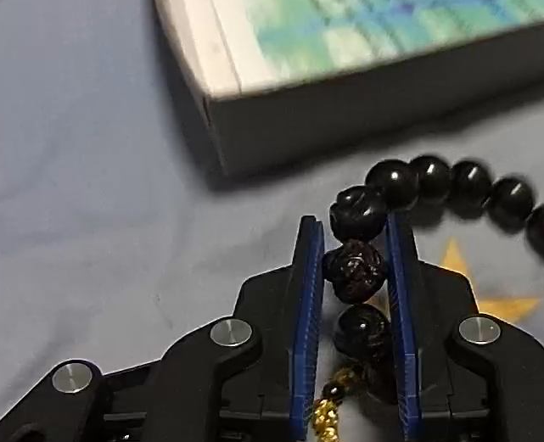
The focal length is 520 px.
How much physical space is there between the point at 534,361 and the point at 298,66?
14.4cm

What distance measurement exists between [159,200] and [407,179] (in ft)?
0.251

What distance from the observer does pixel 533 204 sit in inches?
5.70

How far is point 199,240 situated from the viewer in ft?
0.508

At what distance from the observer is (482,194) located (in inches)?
5.75

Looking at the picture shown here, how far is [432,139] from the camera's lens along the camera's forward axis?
0.164 meters

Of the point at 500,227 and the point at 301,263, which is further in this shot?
the point at 500,227

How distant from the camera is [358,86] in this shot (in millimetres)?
141

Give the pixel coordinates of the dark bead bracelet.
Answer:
(476,188)

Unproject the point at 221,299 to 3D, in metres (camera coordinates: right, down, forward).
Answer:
(-0.014, 0.022, 0.144)

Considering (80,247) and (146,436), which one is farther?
(80,247)

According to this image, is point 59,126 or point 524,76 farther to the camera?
point 59,126

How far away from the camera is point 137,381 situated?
7.9 cm

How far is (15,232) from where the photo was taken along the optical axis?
0.159 meters

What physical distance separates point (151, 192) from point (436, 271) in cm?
10.2

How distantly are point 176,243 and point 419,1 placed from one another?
143 millimetres

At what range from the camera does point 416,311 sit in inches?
3.22

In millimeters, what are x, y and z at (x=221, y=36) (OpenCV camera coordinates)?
(-22, -72, 198)
